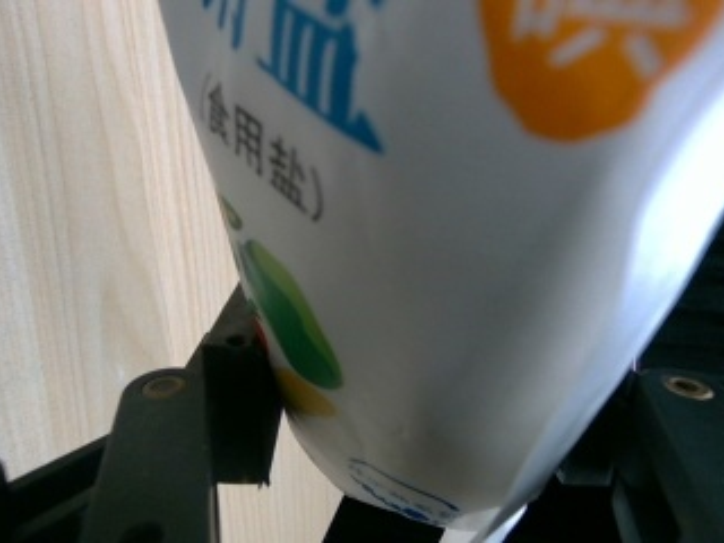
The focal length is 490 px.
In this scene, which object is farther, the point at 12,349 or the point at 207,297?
the point at 207,297

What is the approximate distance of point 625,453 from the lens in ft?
0.246

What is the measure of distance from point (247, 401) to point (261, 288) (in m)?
0.022

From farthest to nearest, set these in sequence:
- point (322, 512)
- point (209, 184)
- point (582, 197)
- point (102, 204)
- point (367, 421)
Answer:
point (322, 512)
point (209, 184)
point (102, 204)
point (367, 421)
point (582, 197)

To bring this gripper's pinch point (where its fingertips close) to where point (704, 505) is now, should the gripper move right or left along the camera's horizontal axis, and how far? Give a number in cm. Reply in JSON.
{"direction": "right", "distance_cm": 3.0}

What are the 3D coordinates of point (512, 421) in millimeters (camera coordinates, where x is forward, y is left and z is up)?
(64, -19, -19)

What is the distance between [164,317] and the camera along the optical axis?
0.705 ft

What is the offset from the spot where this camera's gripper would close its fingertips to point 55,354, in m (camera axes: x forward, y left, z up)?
(0.048, 0.108, -0.021)

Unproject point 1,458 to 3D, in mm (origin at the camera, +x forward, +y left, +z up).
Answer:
(144, 108, -56)

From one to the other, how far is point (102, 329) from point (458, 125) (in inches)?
6.93

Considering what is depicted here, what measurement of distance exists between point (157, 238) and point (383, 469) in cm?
16.8

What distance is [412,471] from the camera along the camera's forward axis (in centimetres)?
7.4

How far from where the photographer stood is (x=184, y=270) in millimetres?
229

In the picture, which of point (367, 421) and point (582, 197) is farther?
point (367, 421)

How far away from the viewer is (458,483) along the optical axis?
73 millimetres

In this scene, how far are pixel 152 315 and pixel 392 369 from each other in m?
0.173

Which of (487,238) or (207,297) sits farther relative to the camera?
(207,297)

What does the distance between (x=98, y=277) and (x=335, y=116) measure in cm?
16.3

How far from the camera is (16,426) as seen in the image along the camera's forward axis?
0.488 feet

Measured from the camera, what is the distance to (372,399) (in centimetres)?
6.8

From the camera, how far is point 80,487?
0.068 meters

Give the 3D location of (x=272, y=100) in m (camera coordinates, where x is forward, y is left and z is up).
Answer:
(0.051, 0.009, 0.018)

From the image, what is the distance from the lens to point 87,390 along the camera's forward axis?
0.571ft

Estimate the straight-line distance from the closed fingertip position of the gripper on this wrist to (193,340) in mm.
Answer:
156

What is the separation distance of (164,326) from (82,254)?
0.054 m

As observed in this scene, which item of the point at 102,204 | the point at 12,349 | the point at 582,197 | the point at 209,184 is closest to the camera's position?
the point at 582,197

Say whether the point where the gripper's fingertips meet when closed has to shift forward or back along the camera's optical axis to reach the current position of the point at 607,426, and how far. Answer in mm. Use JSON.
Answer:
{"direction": "back", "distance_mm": 36}
